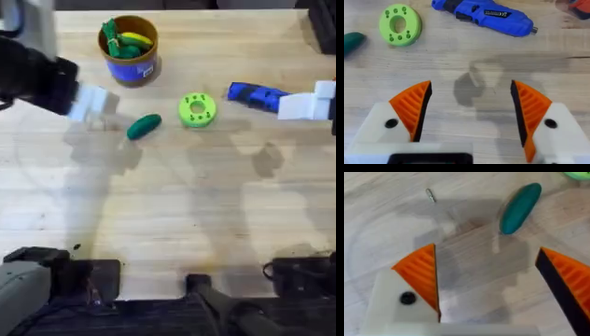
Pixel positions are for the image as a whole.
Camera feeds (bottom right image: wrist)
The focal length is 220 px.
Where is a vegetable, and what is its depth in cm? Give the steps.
Position in the image: (520, 208)
Opposite edges: (501, 233), (536, 183)
Size in pixels = sqrt((536 - 501)^2 + (233 - 183)^2) = 61 px
Actual size ≈ 9.0 cm
Distance from the camera = focal length * actual size / size in pixels = 220 * 9.0 / 61 = 32.5 cm
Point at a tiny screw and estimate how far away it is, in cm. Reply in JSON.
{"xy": [430, 195], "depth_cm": 36.1}
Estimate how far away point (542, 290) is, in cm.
36.5
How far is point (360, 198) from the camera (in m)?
0.367
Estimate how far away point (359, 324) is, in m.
0.384
